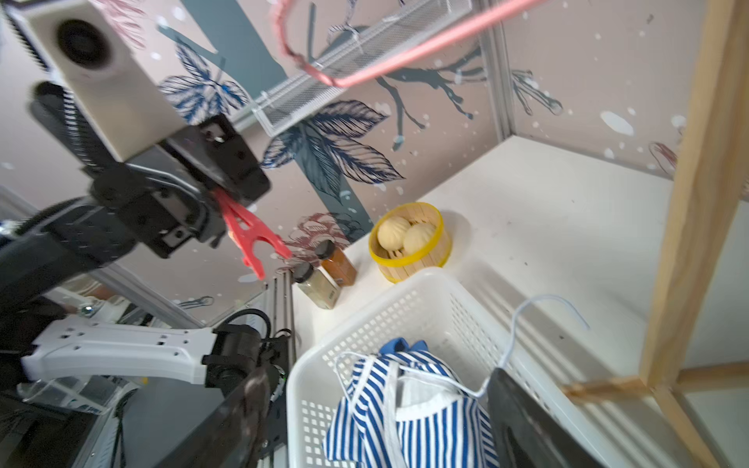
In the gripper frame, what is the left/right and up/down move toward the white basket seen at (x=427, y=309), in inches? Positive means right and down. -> (+3.0, +7.4)
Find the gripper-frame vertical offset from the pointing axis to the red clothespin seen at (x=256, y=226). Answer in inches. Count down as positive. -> -0.8
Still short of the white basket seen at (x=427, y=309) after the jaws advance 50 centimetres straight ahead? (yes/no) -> No
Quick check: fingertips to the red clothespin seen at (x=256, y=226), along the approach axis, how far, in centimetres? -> 7.7
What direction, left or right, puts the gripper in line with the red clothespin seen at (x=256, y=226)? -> left
